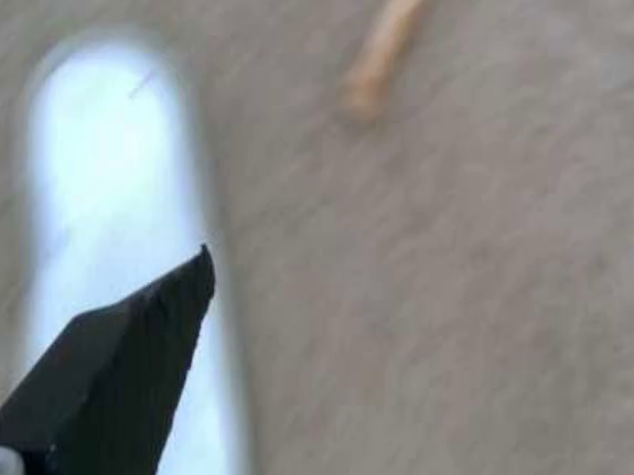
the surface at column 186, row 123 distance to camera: 32.5 centimeters
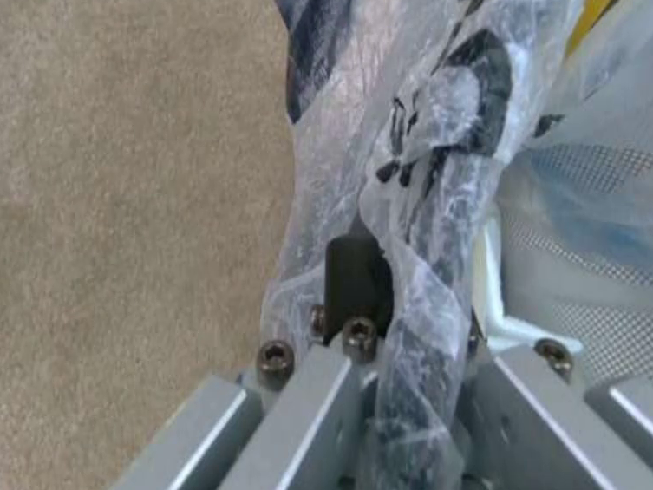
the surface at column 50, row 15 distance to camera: 40.8 centimeters
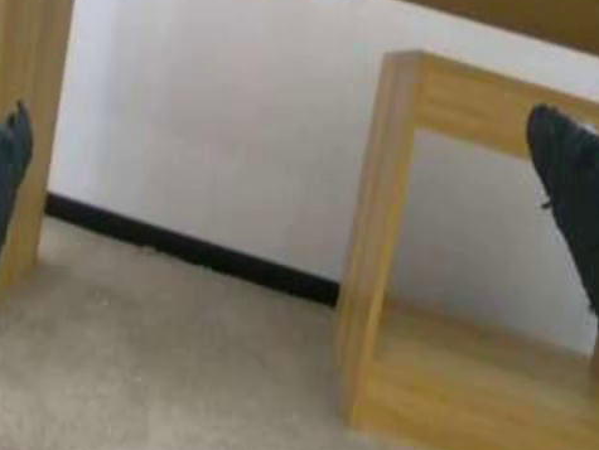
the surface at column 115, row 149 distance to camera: 148.7 centimeters
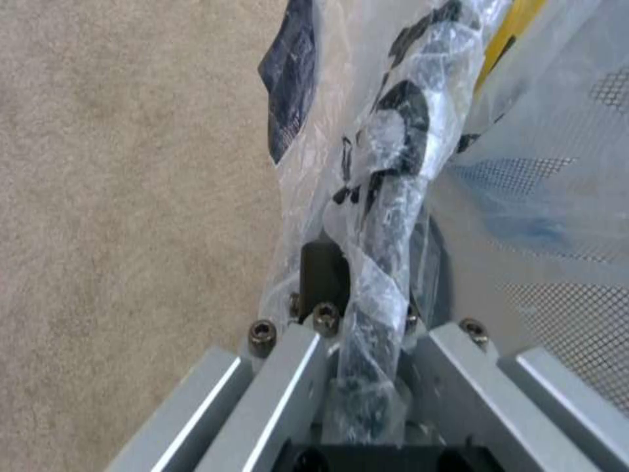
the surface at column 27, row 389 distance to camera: 35.8 centimeters
